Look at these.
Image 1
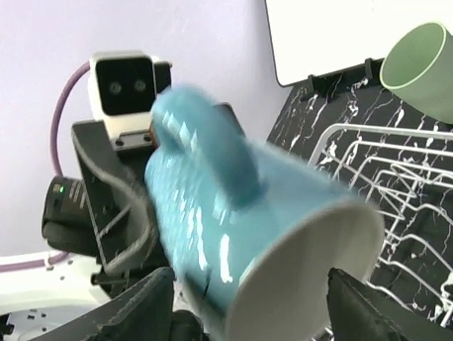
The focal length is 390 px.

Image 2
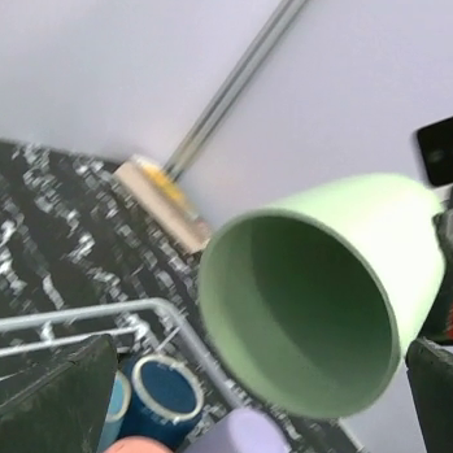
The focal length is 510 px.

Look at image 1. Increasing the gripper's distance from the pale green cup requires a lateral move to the left.
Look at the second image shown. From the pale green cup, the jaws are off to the left as seen in the photo.
